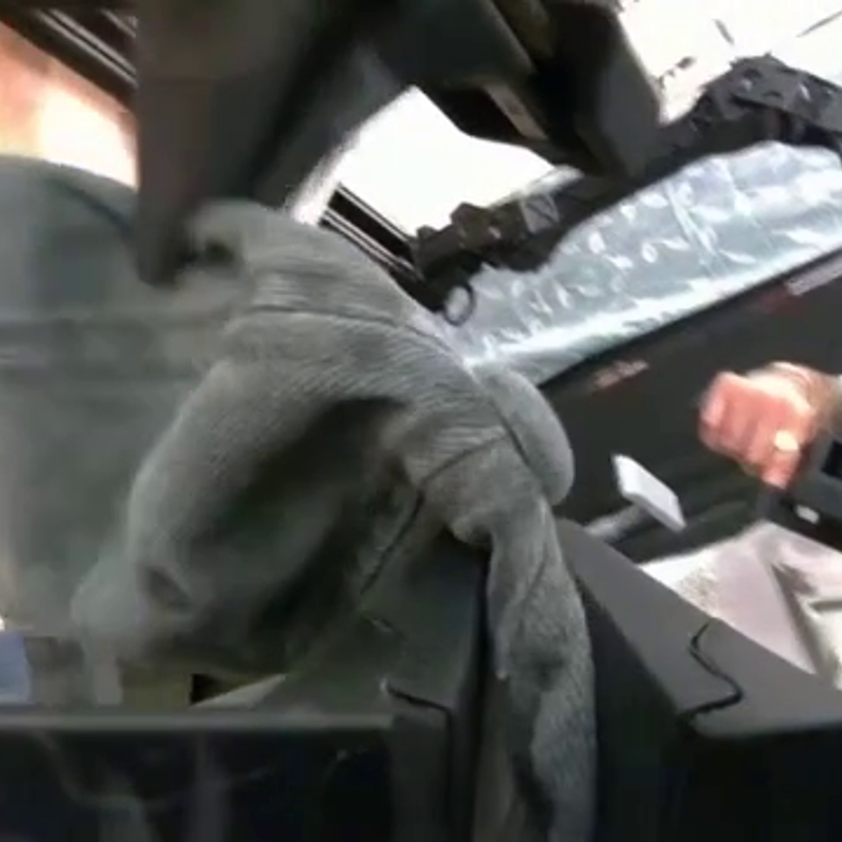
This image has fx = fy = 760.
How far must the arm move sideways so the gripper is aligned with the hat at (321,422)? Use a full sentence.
The lateral shift required before the jaws line up with the hat at (321,422) is 2.6 cm to the left.
